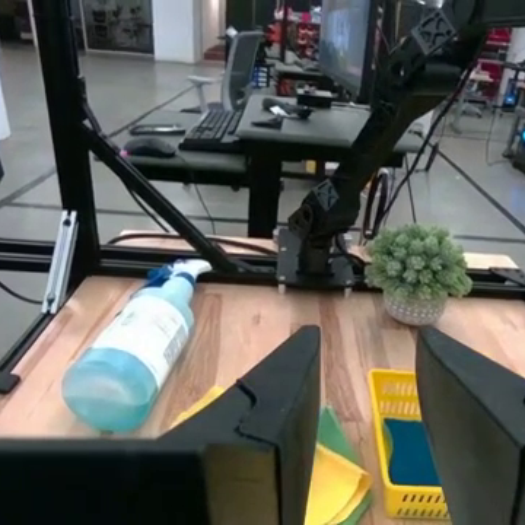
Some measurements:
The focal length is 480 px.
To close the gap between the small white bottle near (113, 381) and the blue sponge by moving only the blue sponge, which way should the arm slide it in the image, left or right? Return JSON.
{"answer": "left"}
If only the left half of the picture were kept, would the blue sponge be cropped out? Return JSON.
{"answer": "yes"}
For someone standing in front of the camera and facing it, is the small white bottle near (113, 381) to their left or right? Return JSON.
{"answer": "right"}
